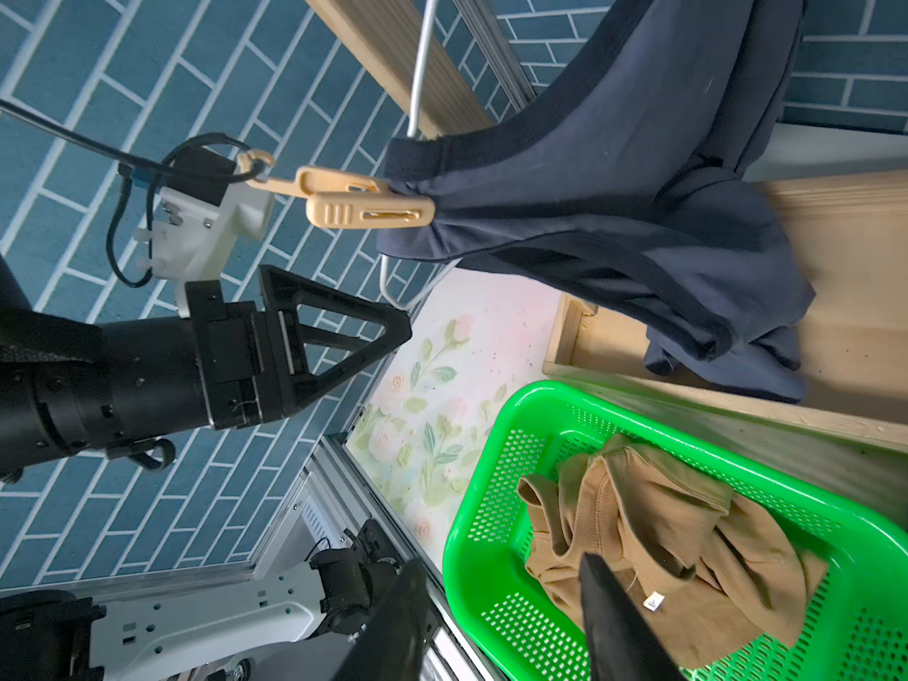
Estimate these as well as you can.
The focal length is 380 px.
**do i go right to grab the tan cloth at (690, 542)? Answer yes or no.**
yes

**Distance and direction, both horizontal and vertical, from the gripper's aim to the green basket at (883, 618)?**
Shift it 29.6 centimetres to the right and 21.1 centimetres down.

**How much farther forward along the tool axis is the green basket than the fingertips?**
11.7 centimetres more.

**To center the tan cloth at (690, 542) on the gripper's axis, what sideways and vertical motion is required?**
To line the gripper up with the tan cloth at (690, 542) in its own frame, it should move 16.9 centimetres to the right and 19.9 centimetres down.

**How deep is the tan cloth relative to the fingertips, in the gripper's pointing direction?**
Close to 16.9 centimetres.

